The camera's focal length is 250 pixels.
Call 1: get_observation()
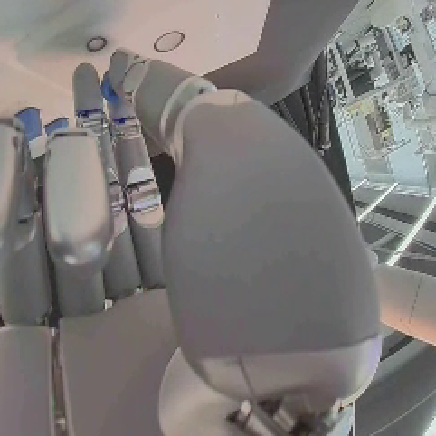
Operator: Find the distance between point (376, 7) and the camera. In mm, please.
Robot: 1708 mm
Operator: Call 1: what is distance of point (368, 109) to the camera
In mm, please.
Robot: 2503 mm
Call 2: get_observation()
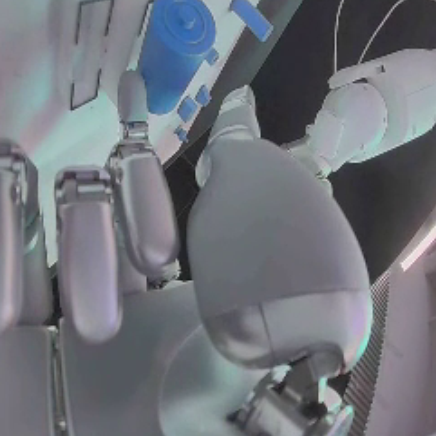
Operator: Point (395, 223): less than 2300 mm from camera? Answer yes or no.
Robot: yes
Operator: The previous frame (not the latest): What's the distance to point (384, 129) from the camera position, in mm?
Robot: 2609 mm
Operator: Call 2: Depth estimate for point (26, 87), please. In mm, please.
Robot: 83 mm
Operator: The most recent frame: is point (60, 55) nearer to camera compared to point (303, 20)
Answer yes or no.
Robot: yes
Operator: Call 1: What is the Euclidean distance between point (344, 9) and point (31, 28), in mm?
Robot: 306 mm
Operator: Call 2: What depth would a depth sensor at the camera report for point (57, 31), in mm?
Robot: 76 mm
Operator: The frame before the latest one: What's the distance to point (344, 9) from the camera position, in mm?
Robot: 219 mm
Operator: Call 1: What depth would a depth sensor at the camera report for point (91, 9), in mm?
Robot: 89 mm
